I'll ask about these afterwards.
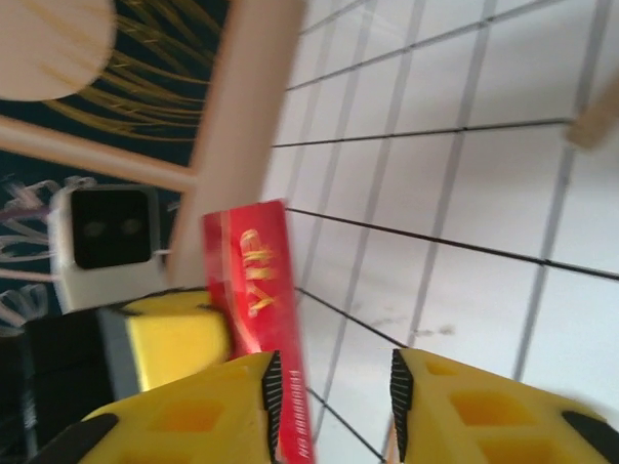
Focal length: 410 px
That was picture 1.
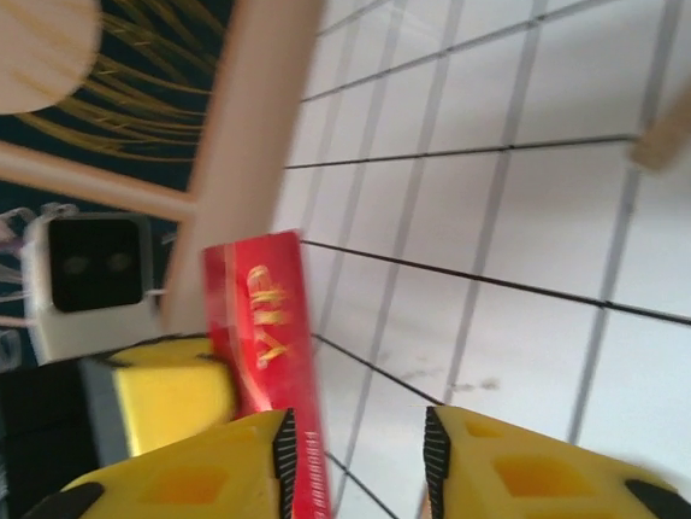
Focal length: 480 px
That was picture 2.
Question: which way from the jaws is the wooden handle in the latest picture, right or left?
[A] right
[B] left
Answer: A

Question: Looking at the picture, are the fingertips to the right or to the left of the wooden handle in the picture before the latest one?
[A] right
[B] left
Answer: B

